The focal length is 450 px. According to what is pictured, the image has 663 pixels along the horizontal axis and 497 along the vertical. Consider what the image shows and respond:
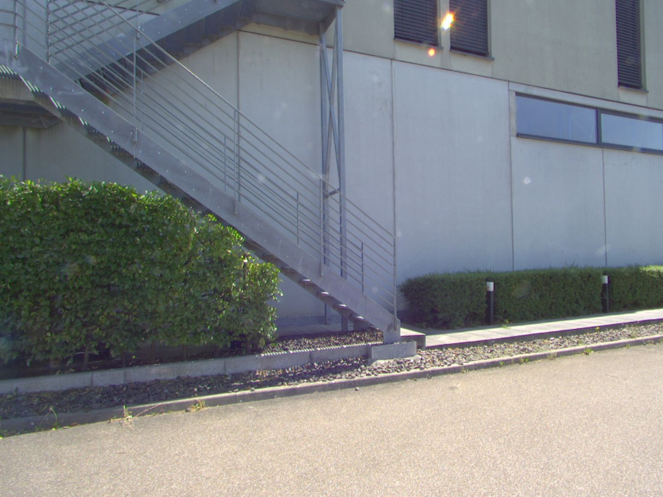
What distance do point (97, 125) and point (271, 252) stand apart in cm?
253

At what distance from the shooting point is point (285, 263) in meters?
6.35

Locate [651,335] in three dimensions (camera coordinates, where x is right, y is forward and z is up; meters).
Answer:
(5.27, 7.00, -1.38)

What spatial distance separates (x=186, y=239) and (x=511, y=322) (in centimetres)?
578

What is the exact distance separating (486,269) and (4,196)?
788cm

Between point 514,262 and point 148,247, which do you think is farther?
point 514,262

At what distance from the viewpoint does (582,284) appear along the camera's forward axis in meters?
8.35

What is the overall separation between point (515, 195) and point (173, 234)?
730 centimetres

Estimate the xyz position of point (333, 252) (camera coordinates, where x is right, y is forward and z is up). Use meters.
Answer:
(0.04, 6.69, -0.06)

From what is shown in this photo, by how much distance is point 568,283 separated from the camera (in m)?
8.23

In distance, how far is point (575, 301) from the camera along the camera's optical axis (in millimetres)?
8288

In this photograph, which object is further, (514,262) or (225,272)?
(514,262)

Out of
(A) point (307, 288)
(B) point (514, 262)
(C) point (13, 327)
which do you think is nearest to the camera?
(C) point (13, 327)

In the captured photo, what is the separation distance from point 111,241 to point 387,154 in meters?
5.21

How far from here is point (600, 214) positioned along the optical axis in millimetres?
10260

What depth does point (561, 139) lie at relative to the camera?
997 centimetres

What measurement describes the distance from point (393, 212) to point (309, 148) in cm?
194

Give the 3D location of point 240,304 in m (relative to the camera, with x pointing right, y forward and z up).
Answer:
(-1.03, 5.20, -0.63)

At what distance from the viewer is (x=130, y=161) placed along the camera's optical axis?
573 cm

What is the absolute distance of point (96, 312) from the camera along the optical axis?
4595 millimetres

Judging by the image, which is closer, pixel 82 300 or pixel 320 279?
pixel 82 300

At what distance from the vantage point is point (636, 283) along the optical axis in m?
8.88

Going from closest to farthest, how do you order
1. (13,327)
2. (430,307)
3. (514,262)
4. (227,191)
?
(13,327), (227,191), (430,307), (514,262)
